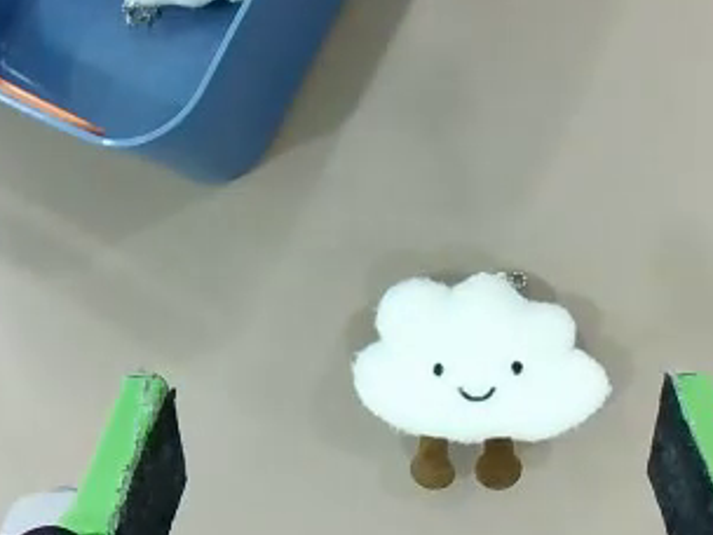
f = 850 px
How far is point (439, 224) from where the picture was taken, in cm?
39.3 centimetres
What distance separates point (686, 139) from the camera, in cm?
37.2 centimetres
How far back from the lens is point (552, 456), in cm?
36.5 centimetres
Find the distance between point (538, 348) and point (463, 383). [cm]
3.3 centimetres
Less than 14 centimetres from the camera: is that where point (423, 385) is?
no
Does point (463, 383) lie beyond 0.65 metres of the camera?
no
